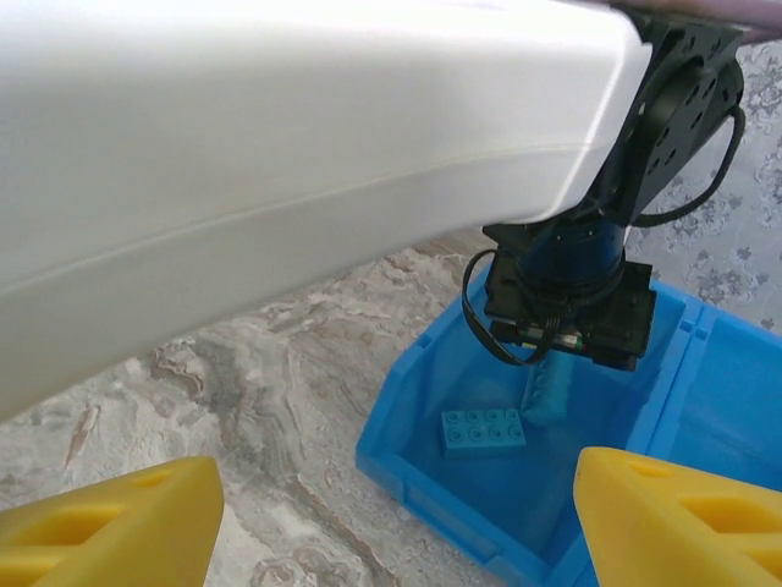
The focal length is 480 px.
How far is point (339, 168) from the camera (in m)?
0.083
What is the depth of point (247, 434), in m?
0.385
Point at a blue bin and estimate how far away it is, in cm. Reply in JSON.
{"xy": [506, 508], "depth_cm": 35.4}
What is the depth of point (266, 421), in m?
0.394
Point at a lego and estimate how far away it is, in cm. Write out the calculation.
Location: (473, 433)
Endpoints: (443, 435), (521, 431)
Size in the image = √((521 - 443)² + (435 - 431)²) = 78 px
Actual size ≈ 6.3 cm
Distance from the camera = focal length × actual size / size in the image = 480 × 6.3 / 78 = 38.8 cm
